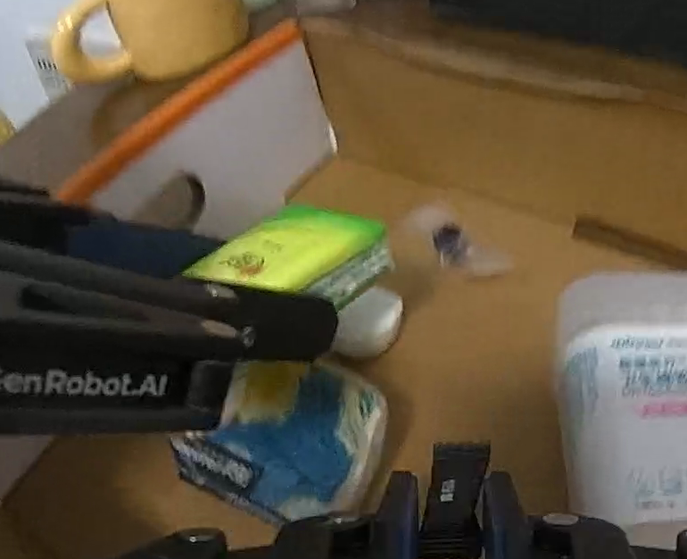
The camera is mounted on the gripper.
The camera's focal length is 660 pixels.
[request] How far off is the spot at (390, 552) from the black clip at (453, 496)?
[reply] 0.035 m
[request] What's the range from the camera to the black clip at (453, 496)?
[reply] 0.123 m
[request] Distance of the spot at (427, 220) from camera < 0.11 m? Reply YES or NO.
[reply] NO
